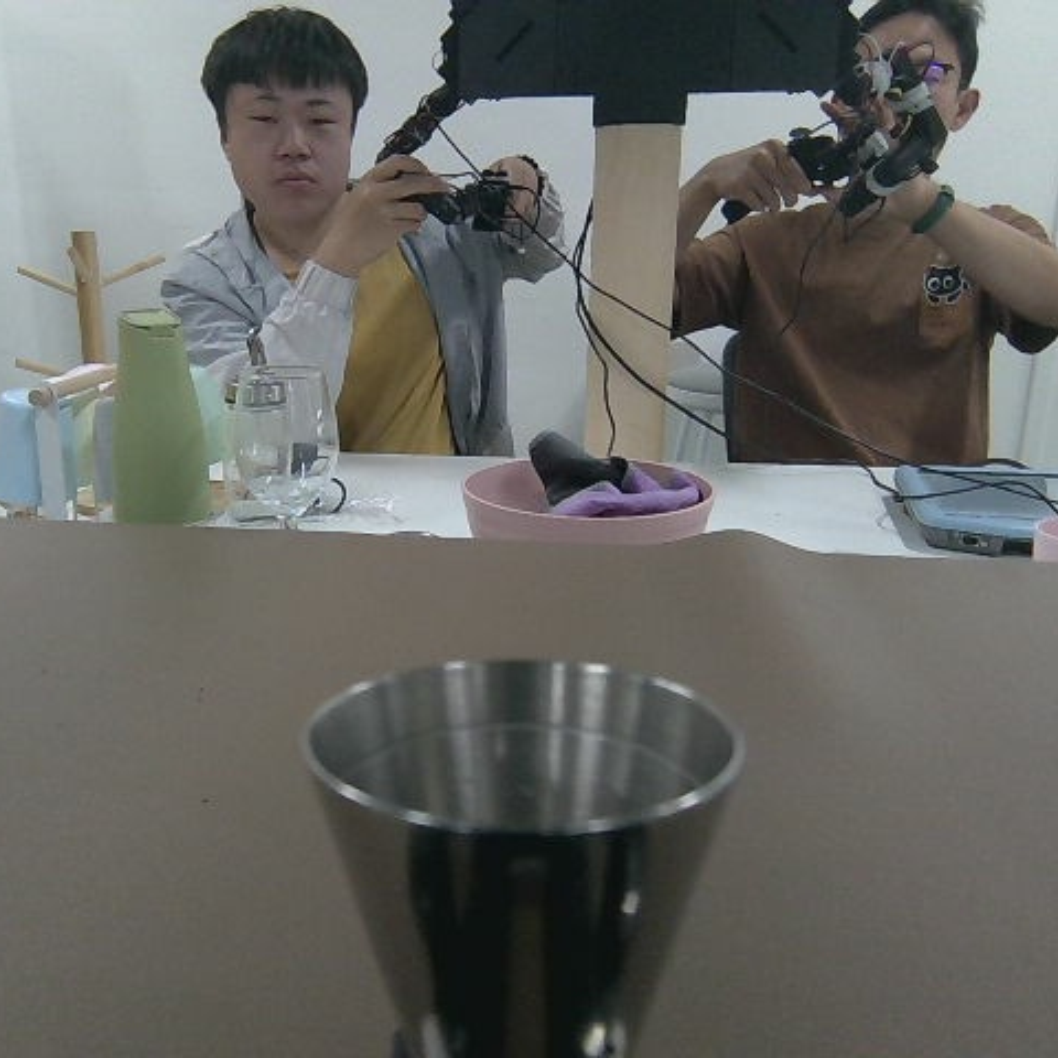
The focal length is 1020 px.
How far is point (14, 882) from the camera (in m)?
0.317
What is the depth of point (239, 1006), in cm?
26.7
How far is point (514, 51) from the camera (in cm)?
110.8
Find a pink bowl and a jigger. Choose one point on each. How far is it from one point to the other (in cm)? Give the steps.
Pink bowl: pixel (501, 516), depth ≈ 73.8 cm
Jigger: pixel (521, 810), depth ≈ 21.4 cm
Difference in the image plane ≈ 7.7 cm
Depth difference = 73.8 − 21.4 = 52.4 cm
Straight-line distance = √(difference in the image plane² + depth difference²) = √(7.7² + 52.4²) = 53.0 cm
